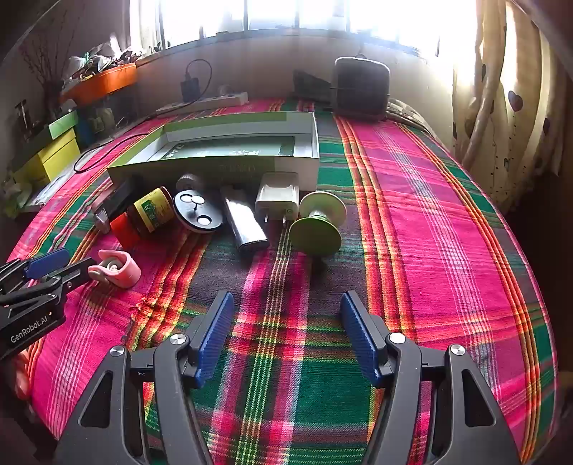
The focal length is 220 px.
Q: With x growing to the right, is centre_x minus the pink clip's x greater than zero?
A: yes
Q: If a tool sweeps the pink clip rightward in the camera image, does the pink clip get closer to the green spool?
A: yes
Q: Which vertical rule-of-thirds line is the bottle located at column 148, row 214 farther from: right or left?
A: right
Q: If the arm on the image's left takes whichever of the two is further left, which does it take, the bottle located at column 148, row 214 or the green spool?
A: the bottle
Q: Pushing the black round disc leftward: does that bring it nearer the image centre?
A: no
